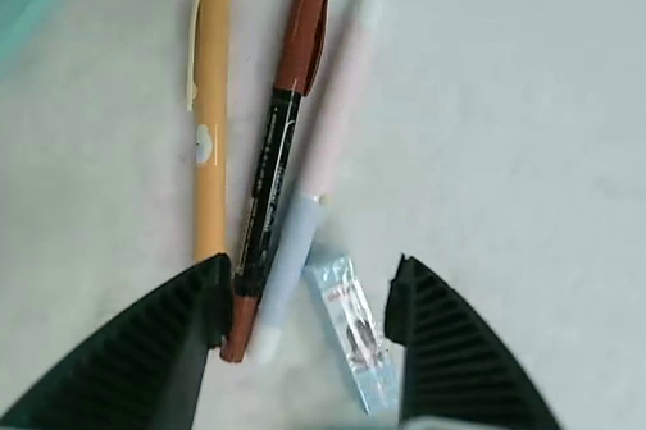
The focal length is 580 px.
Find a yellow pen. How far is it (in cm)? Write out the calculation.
Location: (210, 122)
Edges: (188, 101), (226, 102)
Span in pixels = √((226 - 188)² + (102 - 101)²) = 38 px
True span ≈ 1.4 cm
Distance = focal length · true span / span in pixels = 580 · 1.4 / 38 = 21.4 cm
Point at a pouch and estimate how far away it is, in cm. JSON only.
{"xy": [18, 5], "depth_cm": 20.2}
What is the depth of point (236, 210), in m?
0.21
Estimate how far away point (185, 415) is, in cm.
10.5
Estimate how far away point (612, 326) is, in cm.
23.8
